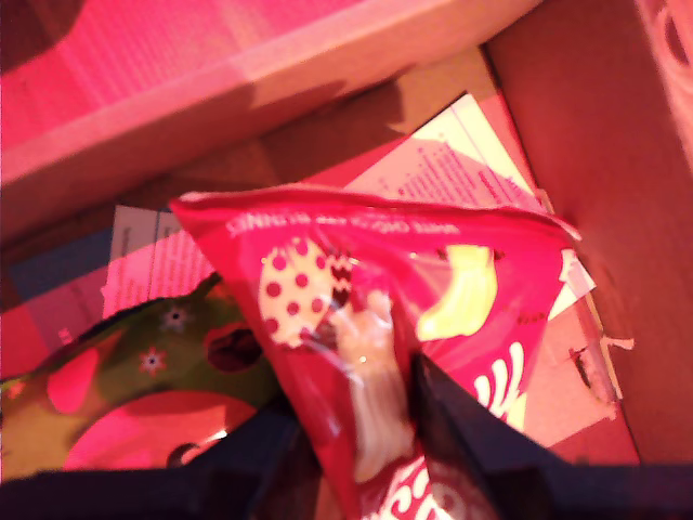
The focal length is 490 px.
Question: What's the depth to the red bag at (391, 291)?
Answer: about 105 millimeters

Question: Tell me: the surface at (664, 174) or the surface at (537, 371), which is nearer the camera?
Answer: the surface at (664, 174)

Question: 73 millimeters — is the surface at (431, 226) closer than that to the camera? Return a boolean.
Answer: false

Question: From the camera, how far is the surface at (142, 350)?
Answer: about 123 millimeters

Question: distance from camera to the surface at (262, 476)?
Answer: about 76 millimeters

